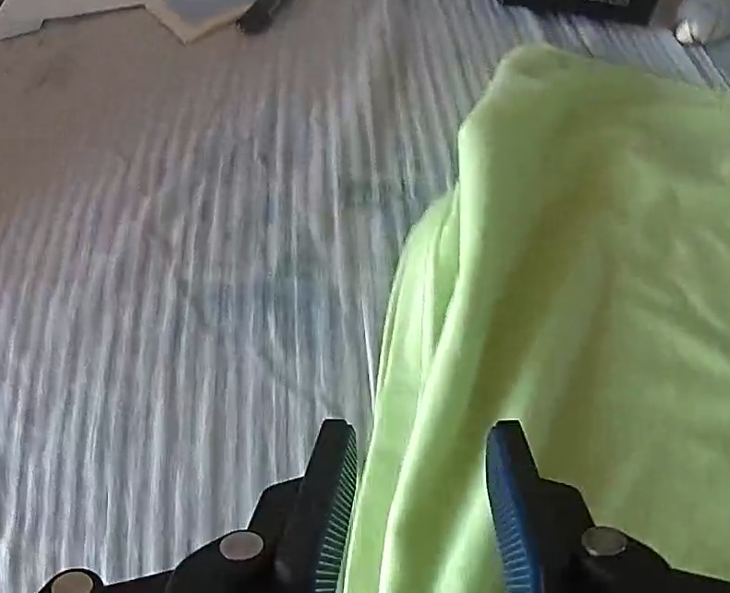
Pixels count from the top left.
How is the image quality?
The picture is somewhat soft and grainy, with a dimmer area toward the upper left.
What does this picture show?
A black two-fingered gripper is positioned around the edge of a folded lime green cloth on a pale ribbed fabric.
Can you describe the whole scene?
A folded lime green cloth lies on the right side of a pale, ribbed fabric surface. Two black gripper fingers reach in from the bottom, on either side of the cloth's left edge. A few partly visible items, including something dark and something pale, sit along the top edge.
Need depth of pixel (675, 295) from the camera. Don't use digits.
Nine inches.
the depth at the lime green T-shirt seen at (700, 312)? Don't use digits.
Nine inches.
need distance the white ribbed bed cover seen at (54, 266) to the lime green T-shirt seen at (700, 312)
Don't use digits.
Eleven inches.
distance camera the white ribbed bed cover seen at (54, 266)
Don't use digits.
Nine inches.
